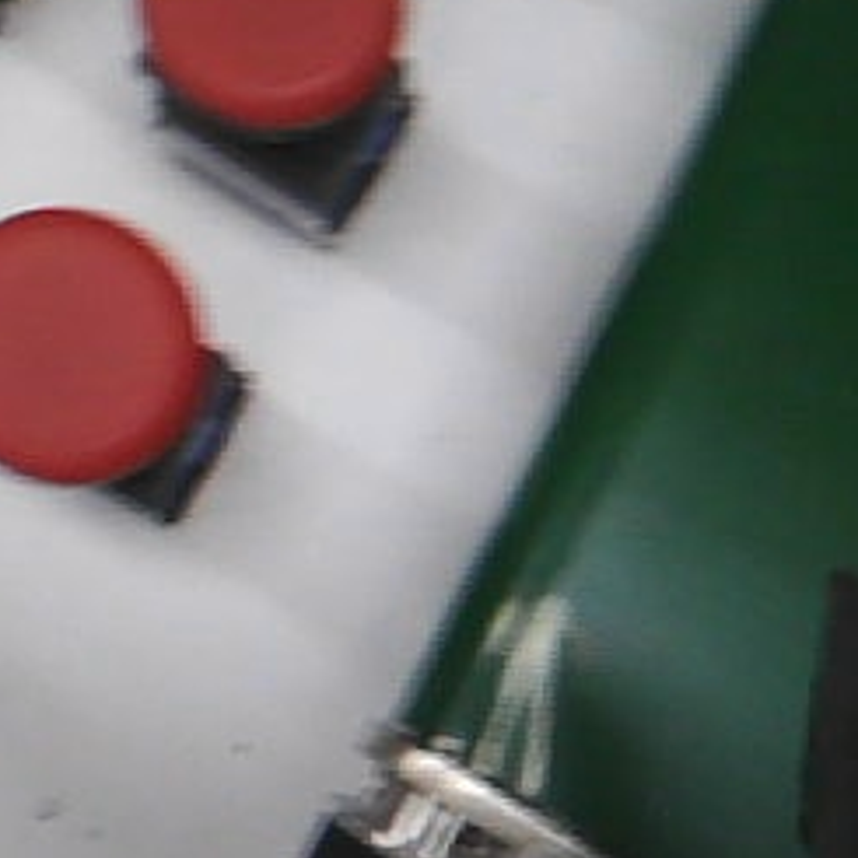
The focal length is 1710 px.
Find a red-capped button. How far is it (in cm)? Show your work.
Pixel: (61, 334)
Edge pixels: (66, 211), (66, 481)
Span in the image = 481 - 211 = 270 px
Actual span ≈ 3.6 cm
Depth = focal length * actual span / span in the image = 1710 * 3.6 / 270 = 22.8 cm
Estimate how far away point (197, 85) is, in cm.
23.3
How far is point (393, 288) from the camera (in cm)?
30.0
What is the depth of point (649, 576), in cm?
22.2
